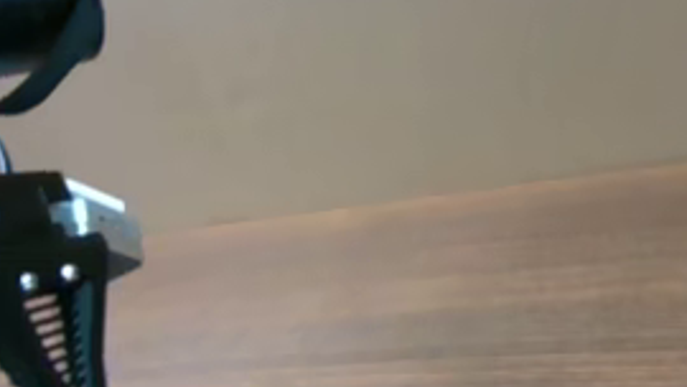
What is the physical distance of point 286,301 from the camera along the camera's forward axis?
61.0 centimetres

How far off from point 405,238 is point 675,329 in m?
0.259

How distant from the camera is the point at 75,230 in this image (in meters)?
0.320

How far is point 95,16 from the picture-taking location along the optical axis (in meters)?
0.372

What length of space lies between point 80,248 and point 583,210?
367mm

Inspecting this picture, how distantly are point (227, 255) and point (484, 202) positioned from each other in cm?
22.9

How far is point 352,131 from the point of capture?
2.305ft

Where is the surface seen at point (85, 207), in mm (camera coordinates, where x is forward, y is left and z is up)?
(333, 95, -5)

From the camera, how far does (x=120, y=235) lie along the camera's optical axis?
367 millimetres

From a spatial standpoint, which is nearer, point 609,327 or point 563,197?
point 609,327

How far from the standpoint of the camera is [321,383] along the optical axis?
491 mm

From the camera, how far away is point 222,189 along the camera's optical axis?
79.4cm

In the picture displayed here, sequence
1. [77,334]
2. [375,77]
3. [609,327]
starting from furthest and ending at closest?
[375,77] → [609,327] → [77,334]

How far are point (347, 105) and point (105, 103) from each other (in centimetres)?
24.7

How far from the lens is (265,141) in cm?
74.6

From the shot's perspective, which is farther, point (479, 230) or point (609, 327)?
point (479, 230)

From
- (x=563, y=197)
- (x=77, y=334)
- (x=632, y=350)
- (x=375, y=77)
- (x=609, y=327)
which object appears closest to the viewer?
(x=77, y=334)

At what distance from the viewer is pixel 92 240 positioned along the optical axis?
322 millimetres

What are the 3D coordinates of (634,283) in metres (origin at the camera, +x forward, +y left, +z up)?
(0.463, -0.170, -0.053)

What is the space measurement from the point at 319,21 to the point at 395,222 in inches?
6.73

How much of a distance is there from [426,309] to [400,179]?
0.197m

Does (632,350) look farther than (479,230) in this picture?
No

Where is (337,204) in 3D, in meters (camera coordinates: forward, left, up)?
(0.744, 0.003, -0.010)
